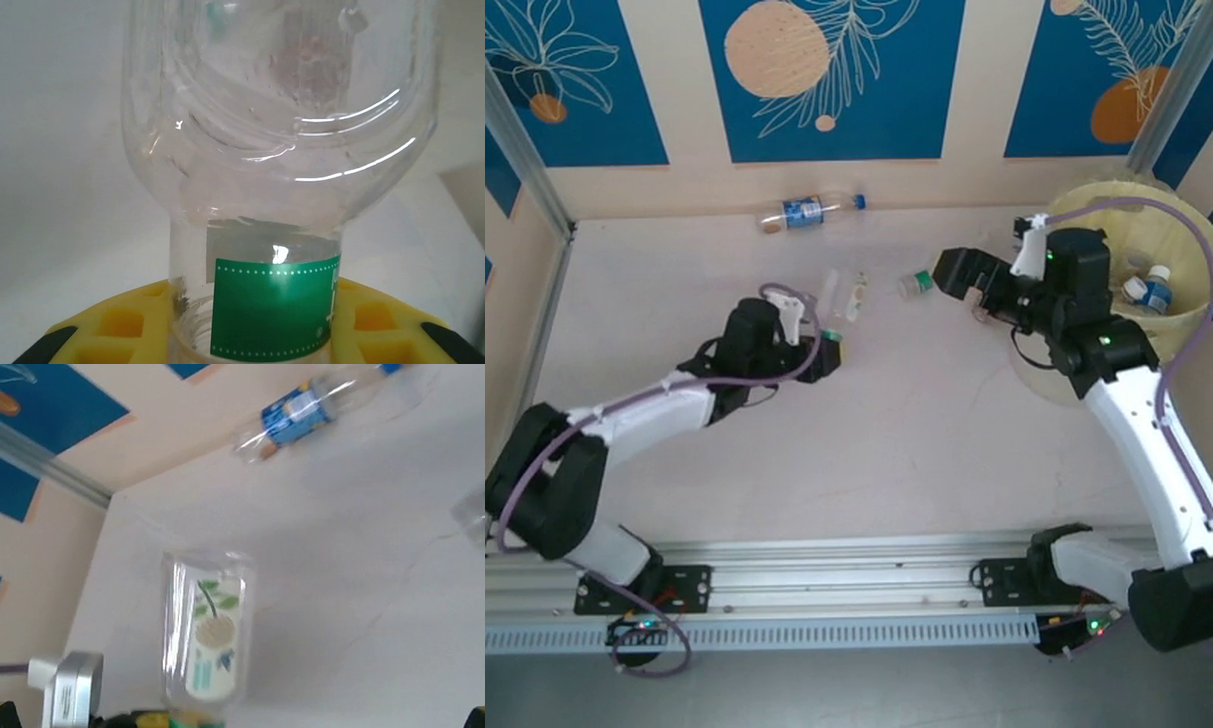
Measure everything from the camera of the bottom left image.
Prompt: How far forward until the jaws are level with the white leaf label at column 202, row 633 in centimeters? Use a full sentence.
Response: The approach-axis offset between the TCP and the white leaf label at column 202, row 633 is 15.6 centimetres.

Prompt: what sideways move puts the gripper in line with the white leaf label at column 202, row 633 in centimeters? Use a full sentence.
Response: Compared with the fingertips, the white leaf label at column 202, row 633 sits off to the side by 2.2 centimetres to the left.

